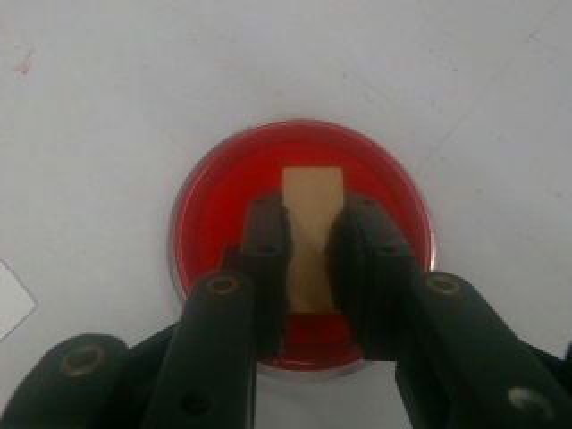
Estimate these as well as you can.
Camera-to-round shallow dish at x=213, y=206 range?
Answer:
Approximately 0.118 metres.
Camera-to-small flat tan block at x=311, y=235 range?
Answer:
Approximately 0.093 metres.
Camera-to-point x=263, y=97 range?
Answer:
Approximately 0.145 metres.
Camera-to-point x=349, y=260 range?
Answer:
Approximately 0.084 metres.
